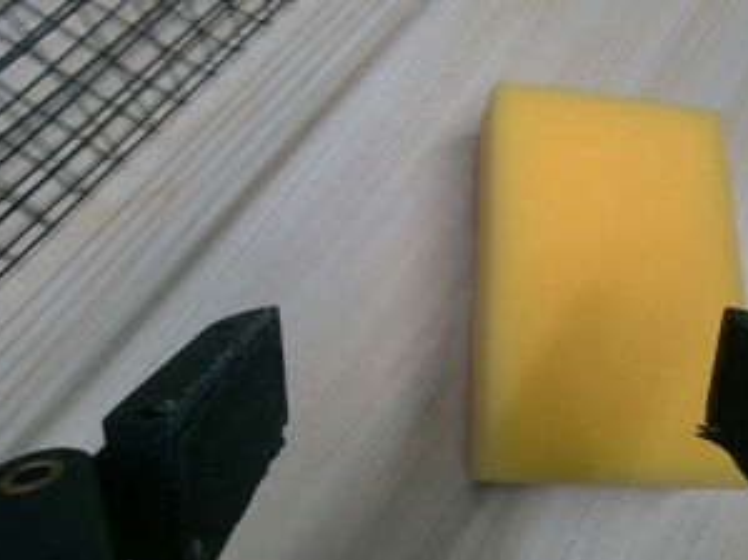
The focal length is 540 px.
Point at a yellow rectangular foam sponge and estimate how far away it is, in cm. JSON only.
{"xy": [611, 276], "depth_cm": 14.3}
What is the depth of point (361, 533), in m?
0.142
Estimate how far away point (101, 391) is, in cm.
14.3
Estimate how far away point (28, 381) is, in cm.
14.1
